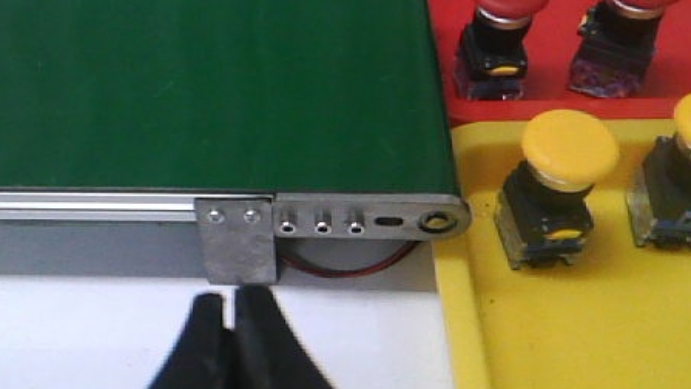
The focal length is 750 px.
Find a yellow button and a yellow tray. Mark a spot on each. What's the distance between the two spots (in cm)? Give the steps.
Yellow button: at (568, 144), depth: about 30.8 cm
Yellow tray: at (589, 363), depth: about 32.5 cm
Difference across the image: about 9.5 cm
Depth difference = 32.5 - 30.8 = 1.7 cm
Distance = sqrt(difference across the image^2 + depth difference^2) = sqrt(9.5^2 + 1.7^2) = 9.7 cm
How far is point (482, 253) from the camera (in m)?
0.364
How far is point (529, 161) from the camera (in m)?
0.310
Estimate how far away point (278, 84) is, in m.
0.355
